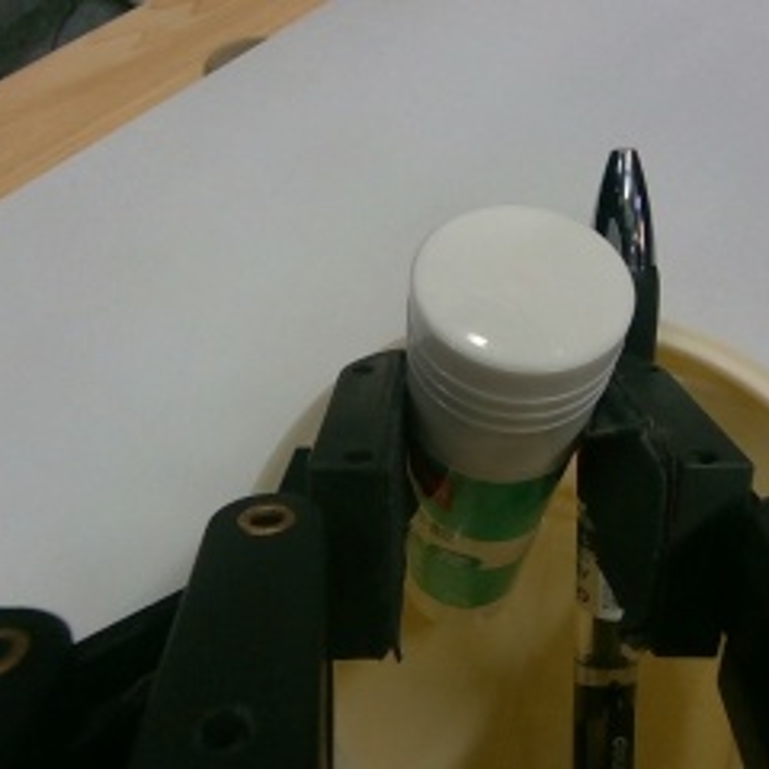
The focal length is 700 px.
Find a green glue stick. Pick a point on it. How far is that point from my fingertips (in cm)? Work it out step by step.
Where the fingertips would meet: at (491, 432), depth ≈ 11.4 cm
Green glue stick: at (520, 286), depth ≈ 7.8 cm
Ahead = object depth - fingertip depth = 7.8 - 11.4 = -3.6 cm
Right of the fingertips ≈ 0.0 cm
Down from the fingertips ≈ -1.9 cm
Total distance = sqrt(ahead^2 + right^2 + down^2) = sqrt((-3.6)^2 + 0.0^2 + (-1.9)^2) = 4.1 cm
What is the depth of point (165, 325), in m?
0.234
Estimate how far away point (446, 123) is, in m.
0.294
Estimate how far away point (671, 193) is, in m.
0.276
